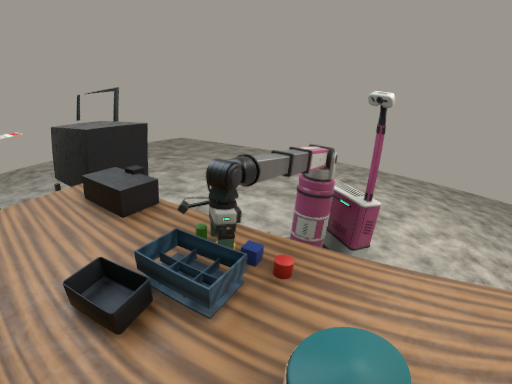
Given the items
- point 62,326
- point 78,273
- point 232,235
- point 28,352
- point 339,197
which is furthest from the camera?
point 339,197

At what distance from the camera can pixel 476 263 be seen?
192.6cm

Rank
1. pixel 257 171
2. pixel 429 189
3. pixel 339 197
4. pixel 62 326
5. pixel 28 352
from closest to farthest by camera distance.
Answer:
pixel 28 352 < pixel 62 326 < pixel 257 171 < pixel 339 197 < pixel 429 189

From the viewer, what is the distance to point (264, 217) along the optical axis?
9.144 feet

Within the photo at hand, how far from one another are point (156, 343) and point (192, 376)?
0.09 m

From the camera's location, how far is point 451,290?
509mm

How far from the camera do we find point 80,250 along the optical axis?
1.858ft

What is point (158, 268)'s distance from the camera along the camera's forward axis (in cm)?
45.4

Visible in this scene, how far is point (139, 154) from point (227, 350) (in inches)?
71.18

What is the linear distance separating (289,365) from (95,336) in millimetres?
343

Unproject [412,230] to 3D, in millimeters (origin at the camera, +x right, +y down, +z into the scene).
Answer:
(1934, 476, 2689)

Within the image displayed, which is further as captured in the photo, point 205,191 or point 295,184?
point 295,184

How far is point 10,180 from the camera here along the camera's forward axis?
3061 millimetres

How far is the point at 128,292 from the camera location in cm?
45.8

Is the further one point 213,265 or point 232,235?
point 232,235

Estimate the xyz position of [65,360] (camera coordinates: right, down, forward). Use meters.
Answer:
(-0.314, 0.278, 0.266)

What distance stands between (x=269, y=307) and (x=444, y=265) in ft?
7.85

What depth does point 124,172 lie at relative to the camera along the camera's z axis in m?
0.95

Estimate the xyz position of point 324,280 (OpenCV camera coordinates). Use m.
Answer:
(0.166, 0.215, 0.573)

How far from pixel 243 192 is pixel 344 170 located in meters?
3.05

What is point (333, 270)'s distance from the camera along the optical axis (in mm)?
615

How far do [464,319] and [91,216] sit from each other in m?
1.15

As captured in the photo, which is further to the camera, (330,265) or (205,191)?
(205,191)
